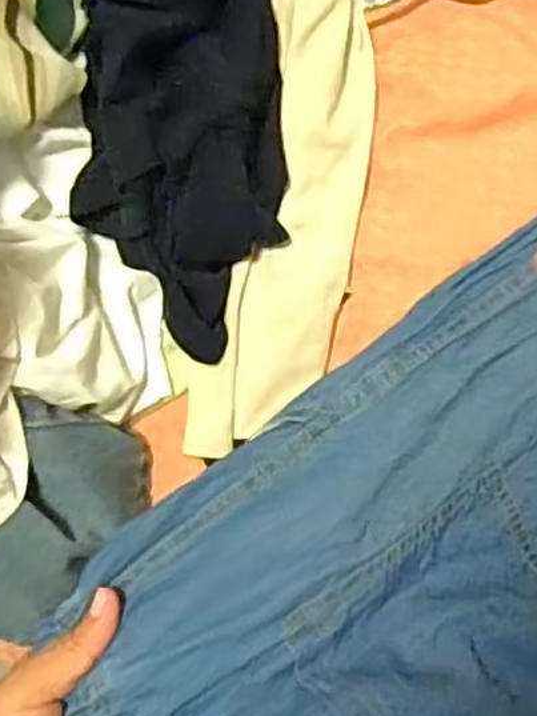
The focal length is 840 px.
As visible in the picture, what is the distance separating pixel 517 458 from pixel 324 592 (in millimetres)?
141

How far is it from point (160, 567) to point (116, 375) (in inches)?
5.13

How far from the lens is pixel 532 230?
0.489 meters

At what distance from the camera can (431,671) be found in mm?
428

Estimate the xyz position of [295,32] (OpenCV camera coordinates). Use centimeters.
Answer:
(1.5, -18.9, 47.4)

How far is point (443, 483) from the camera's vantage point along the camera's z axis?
460mm

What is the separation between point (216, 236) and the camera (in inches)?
18.94

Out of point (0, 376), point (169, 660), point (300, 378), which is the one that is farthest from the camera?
point (300, 378)

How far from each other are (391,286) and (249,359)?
0.097 m

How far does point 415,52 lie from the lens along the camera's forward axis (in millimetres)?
501

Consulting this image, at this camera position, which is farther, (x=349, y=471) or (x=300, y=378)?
(x=300, y=378)

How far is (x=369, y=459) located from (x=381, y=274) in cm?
12.4

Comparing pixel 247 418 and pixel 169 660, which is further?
pixel 247 418

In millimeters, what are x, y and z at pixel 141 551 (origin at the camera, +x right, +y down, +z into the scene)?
(-62, 95, 436)

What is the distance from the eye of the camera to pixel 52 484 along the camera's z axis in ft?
1.642

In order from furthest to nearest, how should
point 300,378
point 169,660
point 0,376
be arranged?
point 300,378 > point 0,376 > point 169,660

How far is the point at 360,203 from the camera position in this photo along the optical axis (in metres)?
0.508

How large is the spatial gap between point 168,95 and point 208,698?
30.9cm

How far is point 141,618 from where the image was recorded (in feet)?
1.383

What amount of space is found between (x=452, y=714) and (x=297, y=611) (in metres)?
0.097

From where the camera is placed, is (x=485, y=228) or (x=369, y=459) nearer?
(x=369, y=459)

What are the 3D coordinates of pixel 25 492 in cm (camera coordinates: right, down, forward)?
(-13.4, 7.4, 49.4)

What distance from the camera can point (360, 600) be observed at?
0.428 meters
